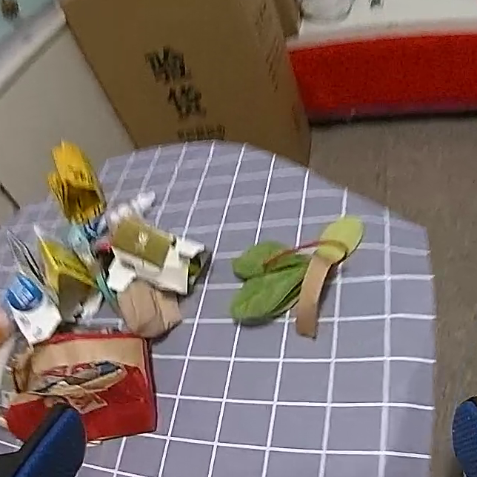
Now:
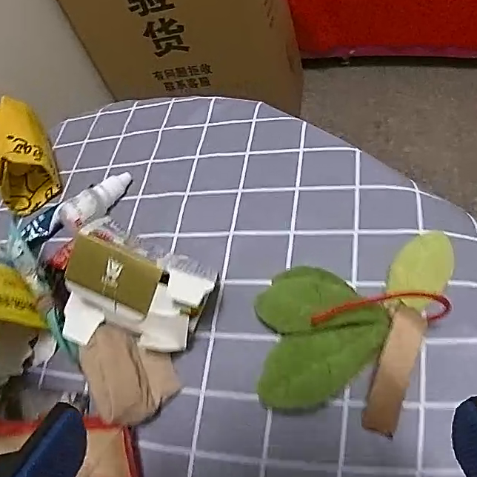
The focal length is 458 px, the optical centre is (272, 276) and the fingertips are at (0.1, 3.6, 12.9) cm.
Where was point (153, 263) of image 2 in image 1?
[167, 236]
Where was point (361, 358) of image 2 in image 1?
[292, 286]
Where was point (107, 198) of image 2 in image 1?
[139, 210]
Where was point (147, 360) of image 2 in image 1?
[162, 301]
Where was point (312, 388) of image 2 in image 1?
[261, 303]
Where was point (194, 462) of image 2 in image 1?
[187, 363]
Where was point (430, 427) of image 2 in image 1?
[341, 332]
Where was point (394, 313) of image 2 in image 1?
[311, 256]
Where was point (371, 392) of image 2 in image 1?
[298, 305]
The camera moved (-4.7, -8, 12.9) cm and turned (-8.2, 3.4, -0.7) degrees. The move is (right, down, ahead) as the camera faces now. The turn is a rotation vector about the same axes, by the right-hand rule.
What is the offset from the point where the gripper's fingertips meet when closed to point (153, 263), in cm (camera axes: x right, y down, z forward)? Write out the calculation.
Match in image 1: (167, 236)
Lens distortion: small
Corrected for the turn = (167, 236) rotated by (8.2, -3.4, 0.7) degrees = (136, 166)
Disparity in y = 166 - 263 = -97 px
Pixels from centre = 166 - 276 = -110 px
Depth = (focal length * move down - pixels from centre * move ahead) / disparity = (458 * (-8) - (-110) * 12.9) / (-97) = (-3664 - (-1419)) / (-97) = -2245 / (-97) = 23.1 cm
Right of the camera ≈ -6.2 cm
Down from the camera ≈ -0.7 cm
Offset = (right, down, depth) - fingertips = (-6.2, -0.7, 23.1) - (0.1, 3.6, 12.9) = (-6.3, -4.3, 10.2) cm
Between the fingers? no
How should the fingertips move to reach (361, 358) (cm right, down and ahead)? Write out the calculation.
Match in image 1: (292, 286)
Lens distortion: small
Corrected for the turn = (292, 286) rotated by (8.2, -3.4, 0.7) degrees = (265, 220)
Disparity in y = 220 - 358 = -138 px
Pixels from centre = 220 - 276 = -56 px
Depth = (focal length * move down - pixels from centre * move ahead) / disparity = (458 * (-8) - (-56) * 12.9) / (-138) = (-3664 - (-722.4)) / (-138) = -2941.6 / (-138) = 21.3 cm
Right of the camera = (x - centre x) * depth / focal length = (361 - 272) * 21.3 / 458 = 4.1 cm
Down from the camera = (y - centre y) * depth / focal length = (358 - 276) * 21.3 / 458 = 3.8 cm
Offset = (right, down, depth) - fingertips = (4.1, 3.8, 21.3) - (0.1, 3.6, 12.9) = (4.0, 0.2, 8.4) cm
Between the fingers? no
